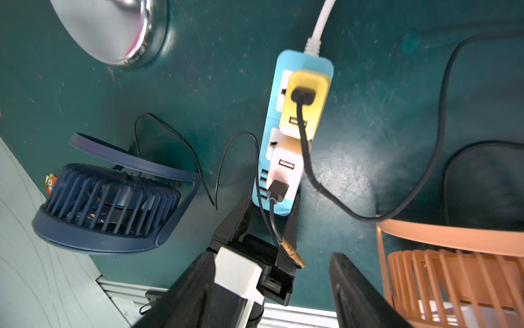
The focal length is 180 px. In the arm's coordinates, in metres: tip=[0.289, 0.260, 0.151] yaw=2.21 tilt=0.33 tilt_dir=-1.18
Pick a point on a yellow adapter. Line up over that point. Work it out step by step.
Yellow adapter: at (315, 81)
Spot straight below the gripper: (289, 197)
Error right in the image ≈ 0.011 m
Error up in the image ≈ 0.082 m
Image right, in the arm's axes = (cos(yaw), sin(yaw)) = (cos(2.21), sin(2.21)) = (-0.597, 0.803)
Image up, in the arm's axes = (-sin(yaw), cos(yaw)) = (-0.803, -0.597)
Move = error right · image right + error up · image up = 0.011 · (-0.597, 0.803) + 0.082 · (-0.803, -0.597) = (-0.072, -0.040) m
Goal = tip + move = (0.289, 0.260) + (-0.072, -0.040) = (0.217, 0.220) m
Distance to move = √((-0.072)² + (-0.040)²) = 0.082 m
Lined up before moving (within 0.02 m)? 0.082 ≥ 0.02, so no
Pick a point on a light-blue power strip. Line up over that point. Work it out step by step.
Light-blue power strip: at (293, 60)
Spot straight below the gripper: (289, 197)
Error right in the image ≈ -0.009 m, ignoring height (the point only appears right of the landing spot because of the viewpoint)
Error up in the image ≈ 0.097 m
Image right, in the arm's axes = (cos(yaw), sin(yaw)) = (cos(2.21), sin(2.21)) = (-0.597, 0.803)
Image up, in the arm's axes = (-sin(yaw), cos(yaw)) = (-0.803, -0.597)
Move = error right · image right + error up · image up = -0.009 · (-0.597, 0.803) + 0.097 · (-0.803, -0.597) = (-0.073, -0.065) m
Goal = tip + move = (0.289, 0.260) + (-0.073, -0.065) = (0.216, 0.195) m
Distance to move = √((-0.073)² + (-0.065)²) = 0.098 m
Lined up before moving (within 0.02 m)? 0.098 ≥ 0.02, so no
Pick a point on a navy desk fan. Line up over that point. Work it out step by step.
Navy desk fan: at (106, 212)
Spot straight below the gripper: (289, 197)
Error right in the image ≈ -0.189 m
Error up in the image ≈ -0.039 m
Image right, in the arm's axes = (cos(yaw), sin(yaw)) = (cos(2.21), sin(2.21)) = (-0.597, 0.803)
Image up, in the arm's axes = (-sin(yaw), cos(yaw)) = (-0.803, -0.597)
Move = error right · image right + error up · image up = -0.189 · (-0.597, 0.803) + (-0.039) · (-0.803, -0.597) = (0.144, -0.128) m
Goal = tip + move = (0.289, 0.260) + (0.144, -0.128) = (0.433, 0.132) m
Distance to move = √(0.144² + (-0.128)²) = 0.193 m
Lined up before moving (within 0.02 m)? 0.193 ≥ 0.02, so no
